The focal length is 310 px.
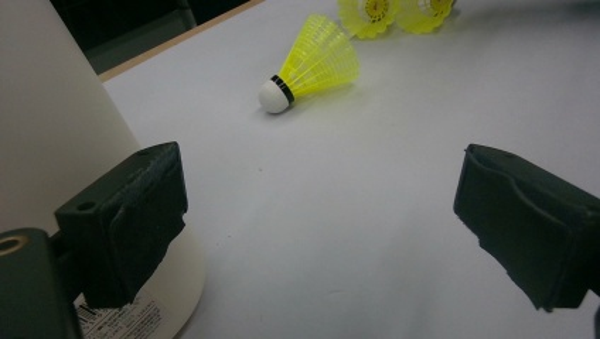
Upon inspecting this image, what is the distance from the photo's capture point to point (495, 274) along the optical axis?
13.6 centimetres

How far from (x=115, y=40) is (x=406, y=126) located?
1.751m

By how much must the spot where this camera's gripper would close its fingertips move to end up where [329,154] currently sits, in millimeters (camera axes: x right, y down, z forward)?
(15, -6, 105)

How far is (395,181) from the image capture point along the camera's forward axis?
7.28 inches

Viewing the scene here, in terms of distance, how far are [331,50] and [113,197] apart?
21.8 cm

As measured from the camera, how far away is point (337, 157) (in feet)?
0.684

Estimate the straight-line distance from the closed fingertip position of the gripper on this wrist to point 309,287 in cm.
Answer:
7.1

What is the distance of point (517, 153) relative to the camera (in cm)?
18.5

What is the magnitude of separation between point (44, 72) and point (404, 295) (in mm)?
150

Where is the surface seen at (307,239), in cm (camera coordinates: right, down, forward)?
(0.4, 3.7, 16.5)

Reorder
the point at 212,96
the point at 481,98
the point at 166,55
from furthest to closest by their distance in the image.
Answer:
1. the point at 166,55
2. the point at 212,96
3. the point at 481,98

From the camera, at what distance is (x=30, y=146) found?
7.9 cm

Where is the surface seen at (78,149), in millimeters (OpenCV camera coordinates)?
(-65, -6, 89)

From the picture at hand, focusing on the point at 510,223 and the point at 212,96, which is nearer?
the point at 510,223

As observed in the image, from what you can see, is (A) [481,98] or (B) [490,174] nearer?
(B) [490,174]

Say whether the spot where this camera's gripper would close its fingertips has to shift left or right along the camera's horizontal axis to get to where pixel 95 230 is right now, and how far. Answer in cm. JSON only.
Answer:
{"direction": "left", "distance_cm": 4.6}

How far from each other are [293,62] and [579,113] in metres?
0.201

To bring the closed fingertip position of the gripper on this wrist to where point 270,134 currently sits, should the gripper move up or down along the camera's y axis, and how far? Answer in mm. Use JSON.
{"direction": "up", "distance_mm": 23}

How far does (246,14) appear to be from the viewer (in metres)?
0.482

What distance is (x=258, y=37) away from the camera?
0.402 m

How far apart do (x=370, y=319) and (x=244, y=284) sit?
0.062m

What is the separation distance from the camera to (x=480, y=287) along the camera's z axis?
0.133 metres

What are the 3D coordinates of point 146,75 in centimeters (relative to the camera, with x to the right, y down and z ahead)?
(-18.7, -11.5, 37.2)

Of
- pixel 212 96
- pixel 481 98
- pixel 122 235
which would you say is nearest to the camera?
pixel 122 235

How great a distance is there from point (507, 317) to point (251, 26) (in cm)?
44.3

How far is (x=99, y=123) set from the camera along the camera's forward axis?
95 mm

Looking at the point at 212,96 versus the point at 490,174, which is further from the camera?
the point at 212,96
